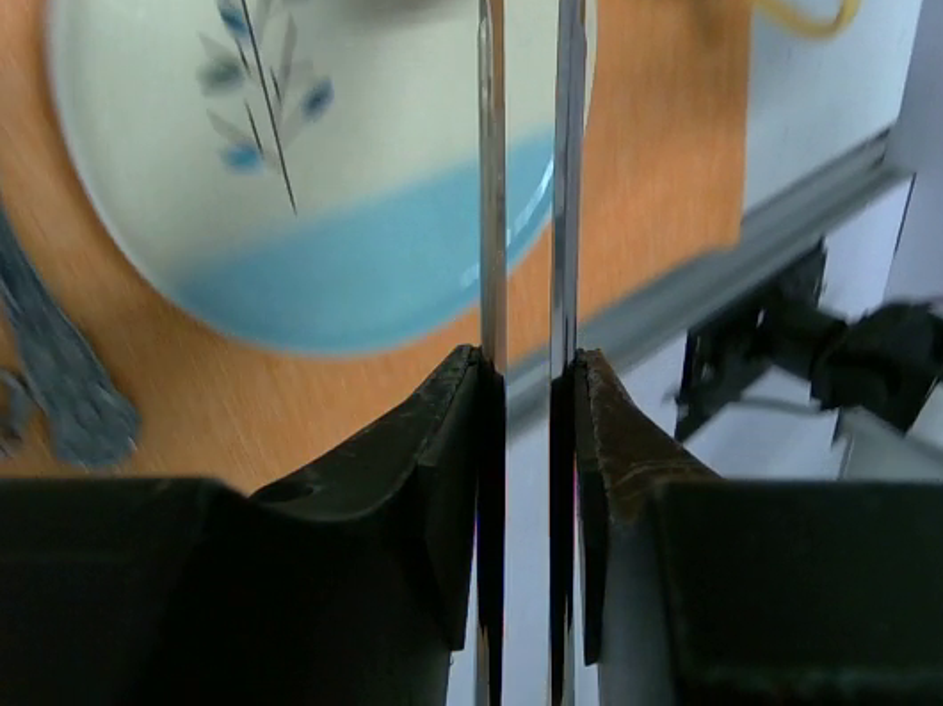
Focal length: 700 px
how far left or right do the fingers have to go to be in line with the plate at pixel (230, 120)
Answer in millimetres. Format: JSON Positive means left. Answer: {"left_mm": 97}
